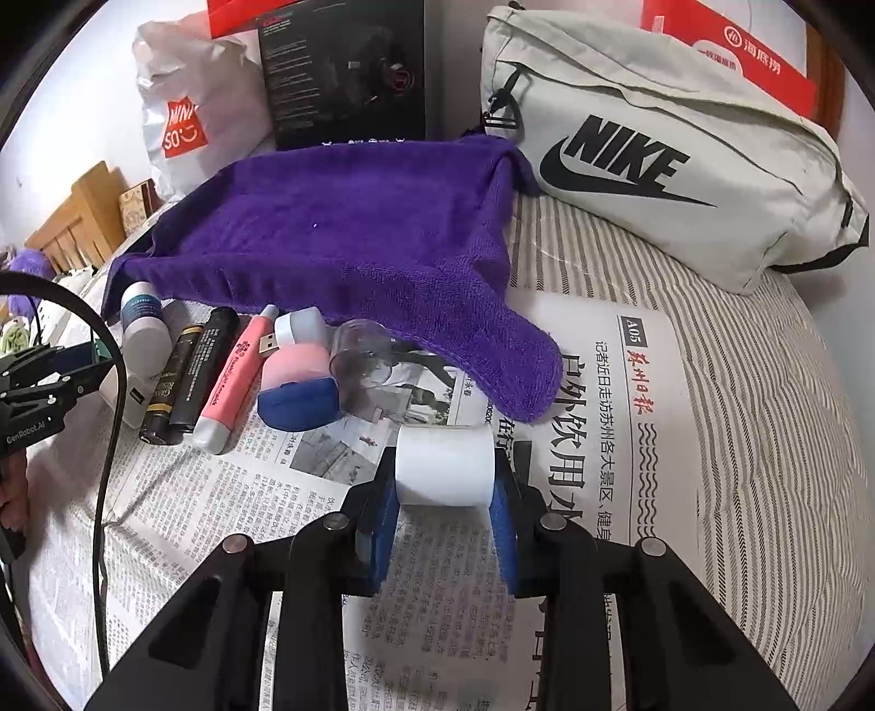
To pick up the white roll near (x=442, y=465), how wide is it across?
3.1 centimetres.

How far does the camera sit from the purple towel near (x=387, y=233)?
21.6 centimetres.

As seen in the photo, which lies farther from the camera: the white roll near (x=442, y=465) or the white cap near (x=211, y=435)?
The white cap.

